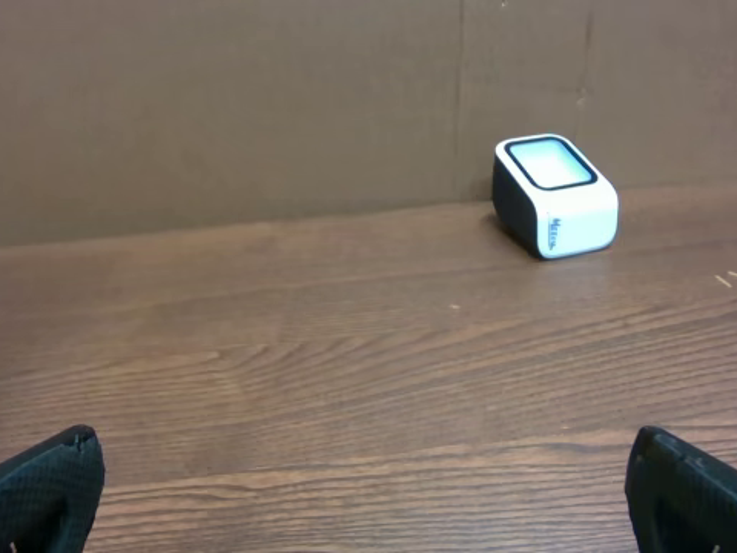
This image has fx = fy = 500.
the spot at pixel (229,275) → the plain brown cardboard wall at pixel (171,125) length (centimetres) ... 21
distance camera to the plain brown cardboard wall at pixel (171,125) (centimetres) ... 58
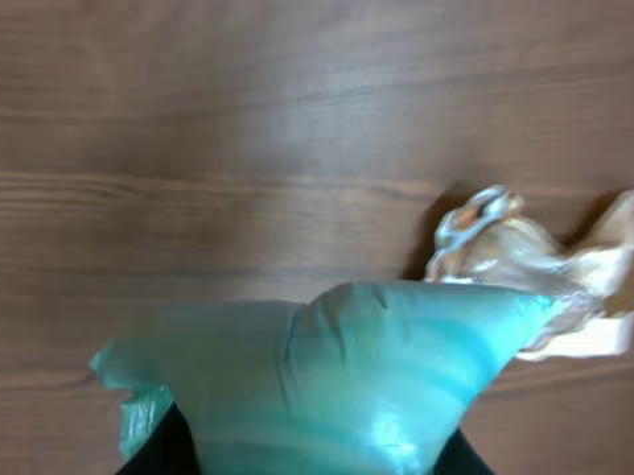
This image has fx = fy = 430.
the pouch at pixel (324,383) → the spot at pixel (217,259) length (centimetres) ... 28
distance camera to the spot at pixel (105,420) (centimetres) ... 36
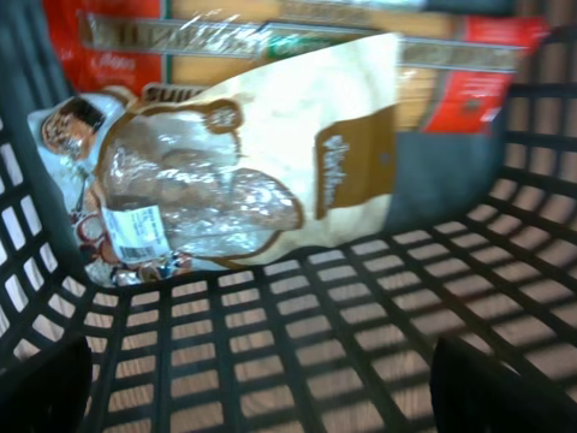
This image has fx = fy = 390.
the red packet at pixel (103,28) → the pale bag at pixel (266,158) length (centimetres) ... 12
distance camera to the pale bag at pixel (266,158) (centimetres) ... 25
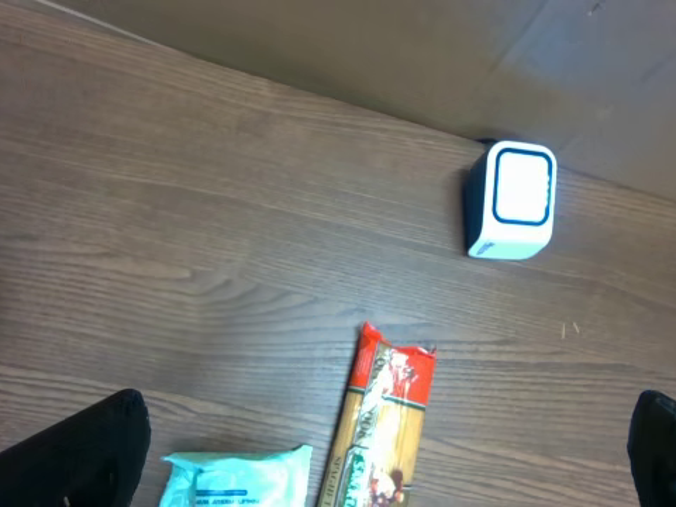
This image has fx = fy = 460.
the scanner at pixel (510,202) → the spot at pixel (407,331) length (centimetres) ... 19
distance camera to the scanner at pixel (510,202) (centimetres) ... 50
